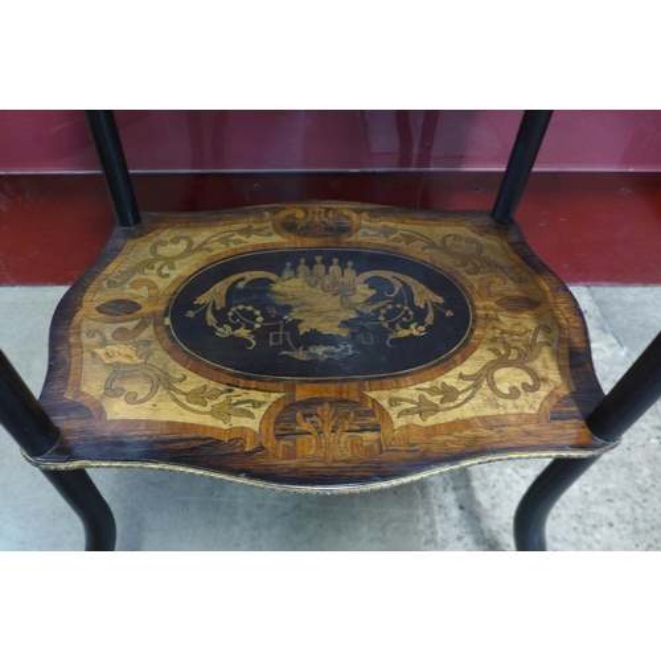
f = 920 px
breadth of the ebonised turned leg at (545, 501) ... 35mm
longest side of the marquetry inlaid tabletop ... 598mm
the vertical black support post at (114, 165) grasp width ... 31mm
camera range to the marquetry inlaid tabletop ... 1027mm
